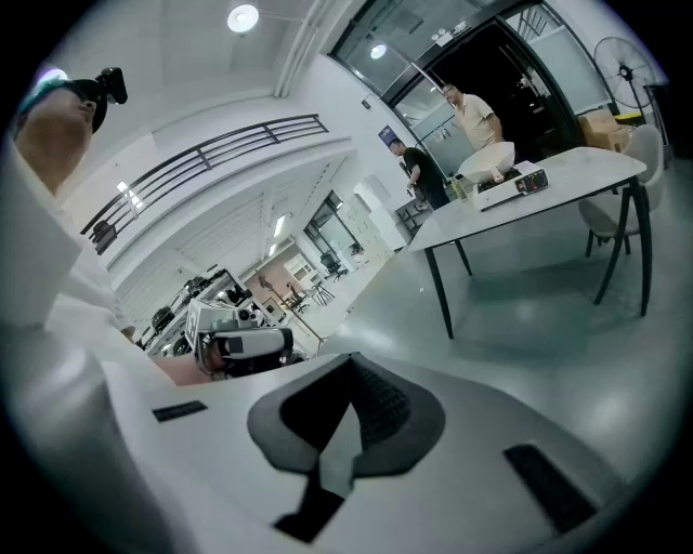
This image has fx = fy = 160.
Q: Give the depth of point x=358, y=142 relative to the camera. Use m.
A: 2.71 metres
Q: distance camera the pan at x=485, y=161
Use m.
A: 0.54 metres
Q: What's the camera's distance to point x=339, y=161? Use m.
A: 3.21 metres
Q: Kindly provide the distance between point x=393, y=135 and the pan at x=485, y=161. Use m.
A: 2.64 metres
